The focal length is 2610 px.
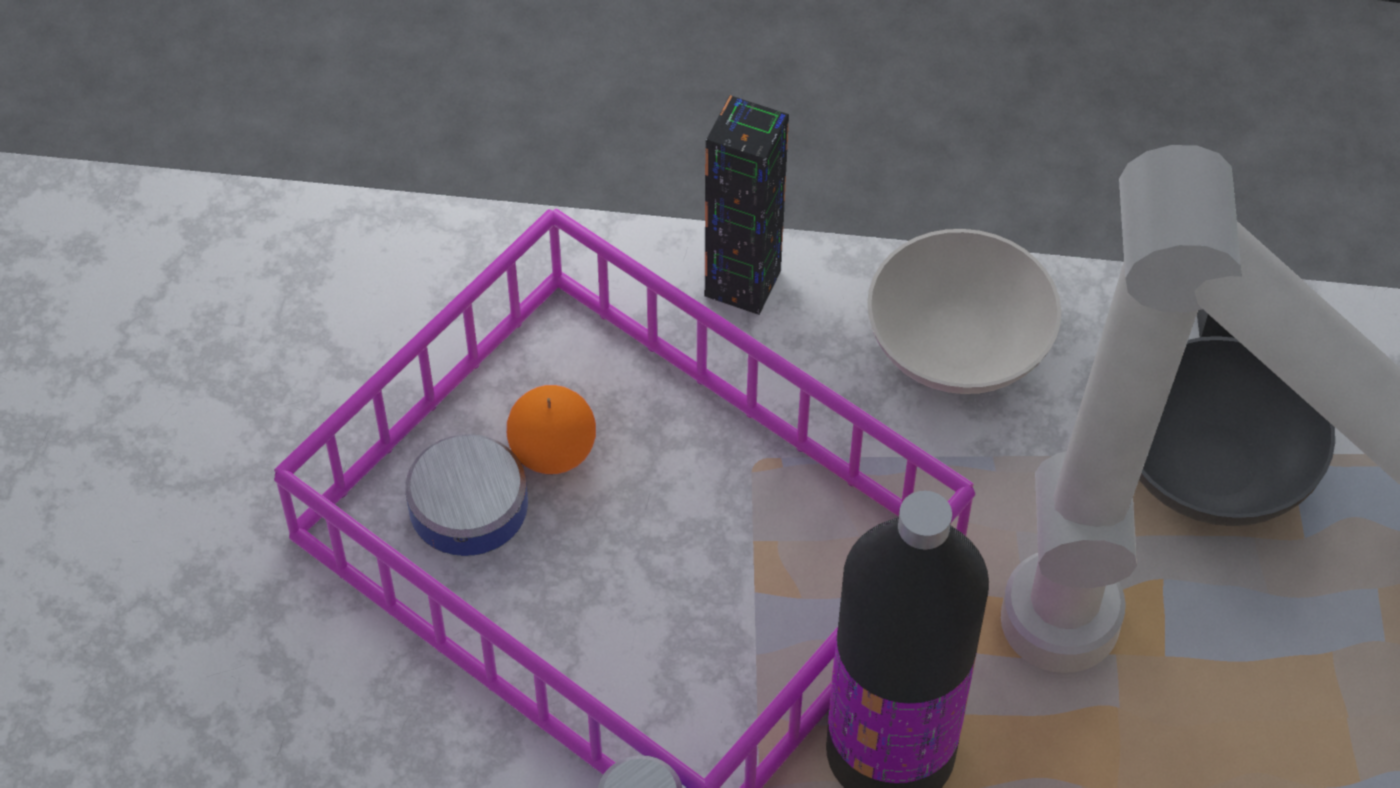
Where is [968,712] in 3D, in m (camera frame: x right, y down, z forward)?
(0.183, 0.217, 1.776)

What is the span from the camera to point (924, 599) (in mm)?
1527

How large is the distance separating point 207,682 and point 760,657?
380 millimetres

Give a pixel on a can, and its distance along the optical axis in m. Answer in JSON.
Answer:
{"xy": [466, 495], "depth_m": 1.828}

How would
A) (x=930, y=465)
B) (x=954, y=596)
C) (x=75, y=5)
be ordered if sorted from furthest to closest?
(x=75, y=5)
(x=930, y=465)
(x=954, y=596)

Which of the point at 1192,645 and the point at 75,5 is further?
the point at 75,5

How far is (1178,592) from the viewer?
1828mm

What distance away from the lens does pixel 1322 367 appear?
4.638 ft

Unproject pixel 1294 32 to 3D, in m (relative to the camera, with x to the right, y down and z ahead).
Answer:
(0.736, -0.448, 3.230)

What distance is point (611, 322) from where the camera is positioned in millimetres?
1944

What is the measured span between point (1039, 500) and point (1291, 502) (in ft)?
0.72

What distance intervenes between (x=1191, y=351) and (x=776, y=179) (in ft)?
1.07

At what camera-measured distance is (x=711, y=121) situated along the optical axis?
10.331 ft

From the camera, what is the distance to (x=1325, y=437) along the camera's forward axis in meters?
1.85

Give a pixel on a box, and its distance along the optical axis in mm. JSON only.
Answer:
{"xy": [744, 203], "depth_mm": 1850}

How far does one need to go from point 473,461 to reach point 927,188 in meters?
1.35

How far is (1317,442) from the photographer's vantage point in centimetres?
186.0

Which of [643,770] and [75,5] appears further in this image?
[75,5]

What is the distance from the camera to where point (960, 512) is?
1.76 metres
